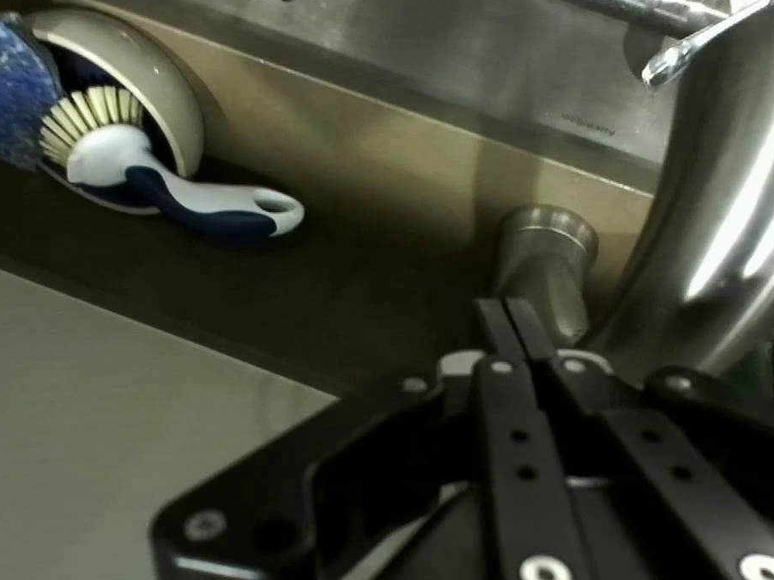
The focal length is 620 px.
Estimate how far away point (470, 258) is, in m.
0.42
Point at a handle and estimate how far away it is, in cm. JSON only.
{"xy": [244, 212], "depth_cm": 38.3}
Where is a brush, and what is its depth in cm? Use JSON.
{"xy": [93, 139], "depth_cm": 36.2}
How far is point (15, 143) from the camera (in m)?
0.39
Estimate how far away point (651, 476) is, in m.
0.09
